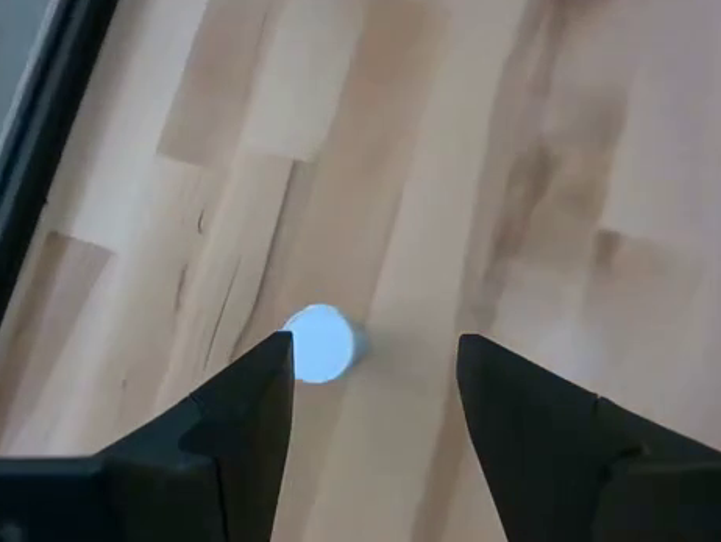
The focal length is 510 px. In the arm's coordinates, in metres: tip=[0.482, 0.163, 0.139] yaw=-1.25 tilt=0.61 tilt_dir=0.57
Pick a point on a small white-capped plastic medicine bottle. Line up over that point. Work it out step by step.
Small white-capped plastic medicine bottle: at (323, 342)
Going straight down, the gripper lands at: (403, 373)
Gap right in the image ~ -0.024 m
Gap up in the image ~ 0.009 m
Image right, in the arm's axes = (cos(yaw), sin(yaw)) = (cos(-1.25), sin(-1.25)) = (0.315, -0.949)
Image up, in the arm's axes = (-sin(yaw), cos(yaw)) = (0.949, 0.315)
Move = gap right * image right + gap up * image up = -0.024 * (0.315, -0.949) + 0.009 * (0.949, 0.315) = (0.001, 0.026) m
New position = tip + move = (0.482, 0.163) + (0.001, 0.026) = (0.483, 0.189) m
Length of the move = sqrt(0.001**2 + 0.026**2) = 0.026 m
Lined up already (within 0.02 m)? 0.026 >= 0.02, so no
